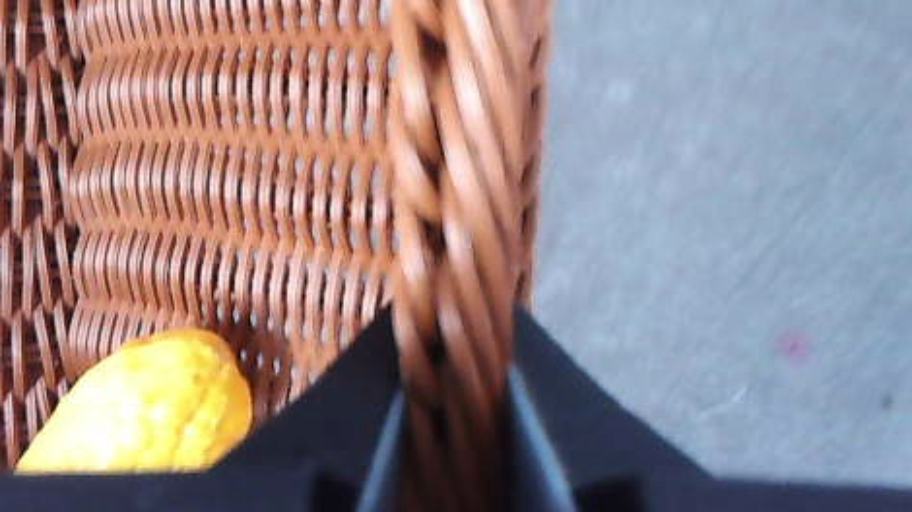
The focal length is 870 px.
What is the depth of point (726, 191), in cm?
36.2
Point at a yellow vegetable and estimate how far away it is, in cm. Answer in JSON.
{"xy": [165, 402], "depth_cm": 16.7}
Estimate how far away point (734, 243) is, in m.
0.35
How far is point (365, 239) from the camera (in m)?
0.17
